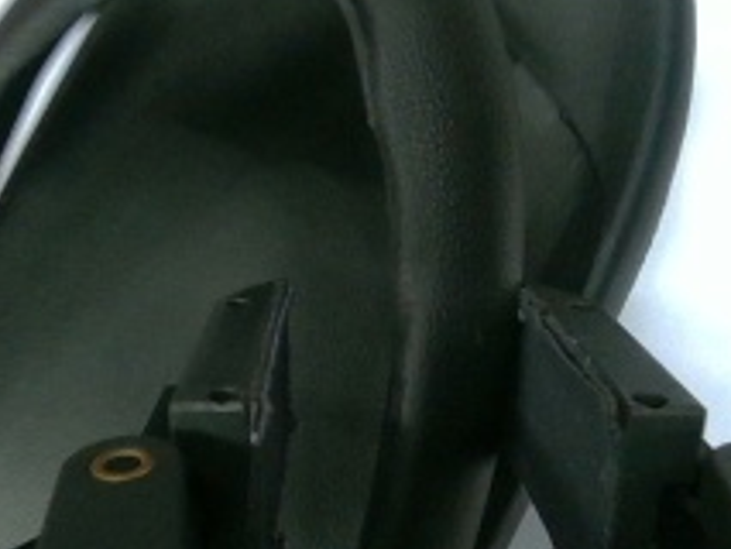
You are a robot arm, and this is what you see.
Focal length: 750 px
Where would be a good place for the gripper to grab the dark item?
By the raised band between its jaws

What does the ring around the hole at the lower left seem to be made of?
It looks like a brass- or copper-colored metal.

How far does the point at (605, 15) lie from the point of view of this shot? Give it in mm. Reply in plain English.
About 144 millimeters from the camera.

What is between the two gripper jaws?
A dark strap-like band

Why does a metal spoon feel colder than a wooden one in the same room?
Metal conducts heat away from your hand faster than wood does.

Find the depth of the spot seen at (289, 211). Give it in mm. Reply in plain English.
Estimated at 129 millimeters.

Give an estimate of the distance between the spot seen at (289, 211) and the point at (410, 42). Give it in mm. Reply in plain English.
47 millimeters

